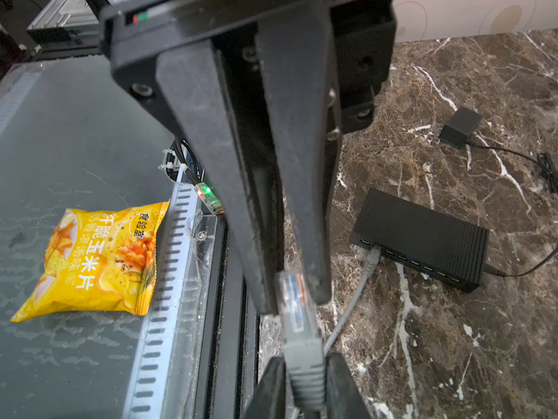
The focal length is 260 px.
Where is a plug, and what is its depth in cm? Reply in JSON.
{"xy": [463, 122], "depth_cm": 36.7}
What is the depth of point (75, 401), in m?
0.251
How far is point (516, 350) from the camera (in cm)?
25.5
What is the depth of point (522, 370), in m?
0.247
